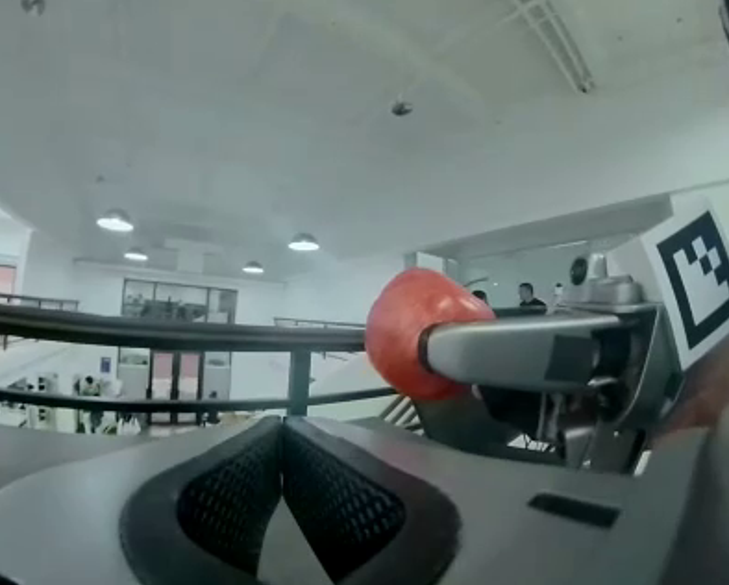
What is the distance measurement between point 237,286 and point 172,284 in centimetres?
154.1

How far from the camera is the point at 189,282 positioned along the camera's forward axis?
5.519 metres

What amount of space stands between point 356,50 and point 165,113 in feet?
8.223

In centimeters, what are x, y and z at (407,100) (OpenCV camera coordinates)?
(64.9, -231.8, 311.4)

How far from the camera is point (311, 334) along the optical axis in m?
0.872

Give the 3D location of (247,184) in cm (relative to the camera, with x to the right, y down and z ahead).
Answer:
(-202.8, -197.1, 446.5)

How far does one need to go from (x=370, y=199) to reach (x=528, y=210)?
8.576 feet

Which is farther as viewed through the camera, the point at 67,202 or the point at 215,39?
the point at 67,202

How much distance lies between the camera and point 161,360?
6798 millimetres

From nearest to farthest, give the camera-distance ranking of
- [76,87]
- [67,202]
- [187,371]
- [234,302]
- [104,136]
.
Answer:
1. [76,87]
2. [104,136]
3. [67,202]
4. [234,302]
5. [187,371]

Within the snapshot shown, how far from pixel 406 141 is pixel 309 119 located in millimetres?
1457

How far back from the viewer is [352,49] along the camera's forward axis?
2313mm

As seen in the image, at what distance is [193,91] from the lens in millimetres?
2408

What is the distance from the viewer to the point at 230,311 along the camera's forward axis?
585.6cm

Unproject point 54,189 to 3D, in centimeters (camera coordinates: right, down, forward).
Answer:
(-522.8, -182.5, 272.7)

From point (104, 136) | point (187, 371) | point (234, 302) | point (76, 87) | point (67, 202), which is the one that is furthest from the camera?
point (187, 371)

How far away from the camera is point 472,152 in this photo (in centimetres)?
369.8

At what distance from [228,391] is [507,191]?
28.191ft

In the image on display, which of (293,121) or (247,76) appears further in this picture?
(293,121)

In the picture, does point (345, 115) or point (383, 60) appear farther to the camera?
point (345, 115)

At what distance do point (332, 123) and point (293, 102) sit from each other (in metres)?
0.618

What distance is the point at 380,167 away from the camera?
449.0 cm

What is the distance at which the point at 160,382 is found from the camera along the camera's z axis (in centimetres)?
665.8
